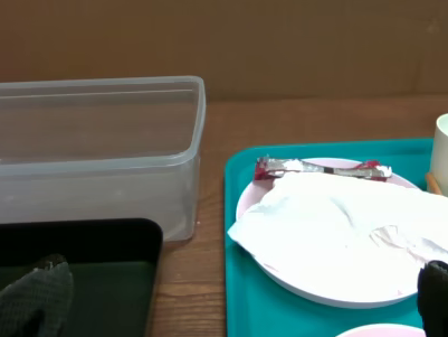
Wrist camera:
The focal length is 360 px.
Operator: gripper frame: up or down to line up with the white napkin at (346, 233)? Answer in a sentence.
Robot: To aim directly at the white napkin at (346, 233), the end effector must shift, in its own frame, down.
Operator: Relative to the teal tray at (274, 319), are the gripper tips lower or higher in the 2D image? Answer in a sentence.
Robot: The gripper tips are higher in the 2D image.
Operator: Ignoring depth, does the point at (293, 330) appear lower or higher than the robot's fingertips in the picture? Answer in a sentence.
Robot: The point at (293, 330) is lower in the picture.
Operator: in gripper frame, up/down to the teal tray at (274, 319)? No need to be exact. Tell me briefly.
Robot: 16 cm down relative to the gripper axis.
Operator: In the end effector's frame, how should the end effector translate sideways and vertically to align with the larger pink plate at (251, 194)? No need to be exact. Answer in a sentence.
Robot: Move the gripper 1 cm to the right and 13 cm down.
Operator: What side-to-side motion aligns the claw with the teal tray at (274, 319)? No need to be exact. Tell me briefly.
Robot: Approximately 2 cm to the right.
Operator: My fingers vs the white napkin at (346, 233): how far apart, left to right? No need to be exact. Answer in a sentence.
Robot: My estimate is 8 cm to the right.
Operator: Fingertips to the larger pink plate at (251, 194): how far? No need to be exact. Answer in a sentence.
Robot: Distance is 26 cm.
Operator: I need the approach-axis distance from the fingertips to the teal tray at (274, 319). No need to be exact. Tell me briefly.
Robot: About 11 cm.
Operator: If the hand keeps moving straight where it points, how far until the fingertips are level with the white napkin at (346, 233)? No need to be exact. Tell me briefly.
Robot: Approximately 16 cm.
